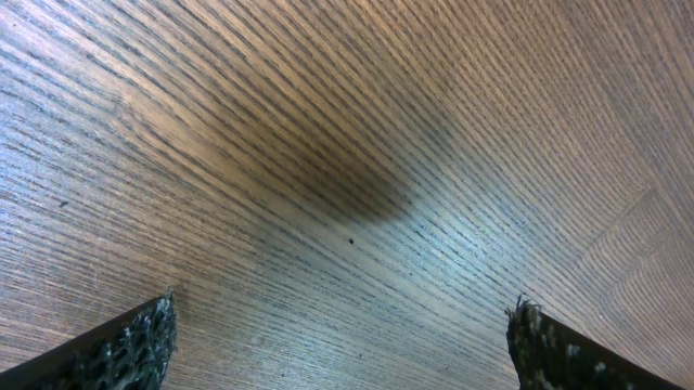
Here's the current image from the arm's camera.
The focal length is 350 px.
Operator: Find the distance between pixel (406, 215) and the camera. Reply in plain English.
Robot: From the viewpoint of this photo, pixel (406, 215) is 113 mm away.
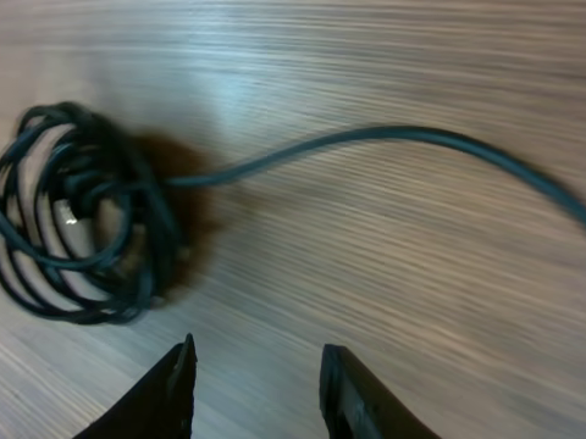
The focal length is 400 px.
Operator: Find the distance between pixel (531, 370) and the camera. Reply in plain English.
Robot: From the viewpoint of this photo, pixel (531, 370) is 153 mm away.
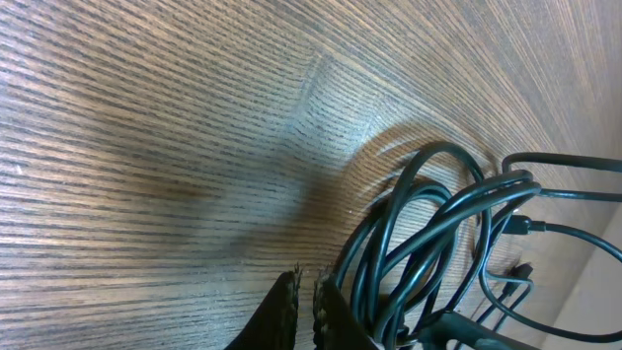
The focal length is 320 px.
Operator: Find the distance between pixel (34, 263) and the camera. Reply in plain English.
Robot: From the viewpoint of this photo, pixel (34, 263) is 78 mm away.
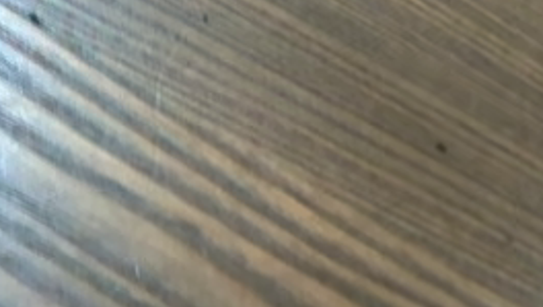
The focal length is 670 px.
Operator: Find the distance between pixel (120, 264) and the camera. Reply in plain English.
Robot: From the viewpoint of this photo, pixel (120, 264) is 115 mm away.
